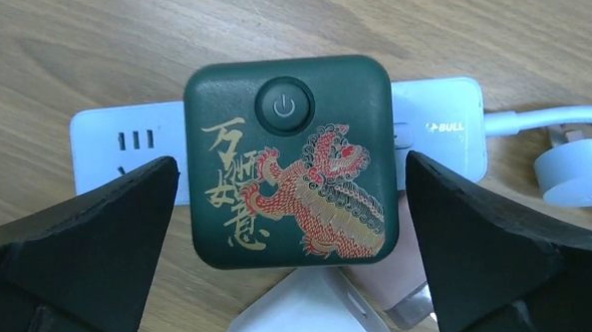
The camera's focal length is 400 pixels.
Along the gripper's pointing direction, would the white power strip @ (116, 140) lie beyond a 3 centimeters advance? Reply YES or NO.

NO

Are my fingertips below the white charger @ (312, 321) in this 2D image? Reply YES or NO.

NO

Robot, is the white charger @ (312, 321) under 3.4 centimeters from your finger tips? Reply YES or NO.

NO

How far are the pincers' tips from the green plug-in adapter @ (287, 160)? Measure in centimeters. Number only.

4.5

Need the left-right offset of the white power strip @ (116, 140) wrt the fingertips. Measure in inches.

2.9 left

